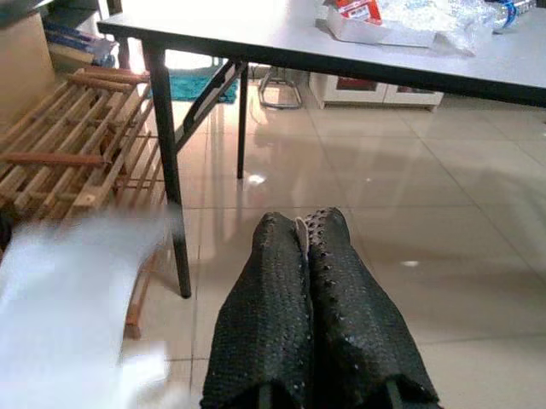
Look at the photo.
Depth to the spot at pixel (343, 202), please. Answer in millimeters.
About 1310 millimeters from the camera.
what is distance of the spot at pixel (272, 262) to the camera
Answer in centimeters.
About 6.6 centimeters.
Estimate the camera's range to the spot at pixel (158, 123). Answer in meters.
Approximately 0.638 meters.
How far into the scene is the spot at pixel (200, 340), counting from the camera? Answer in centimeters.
88.2 centimeters, roughly.
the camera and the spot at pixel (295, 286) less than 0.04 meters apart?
no
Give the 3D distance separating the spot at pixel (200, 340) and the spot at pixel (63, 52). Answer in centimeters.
The distance is about 95.4 centimeters.
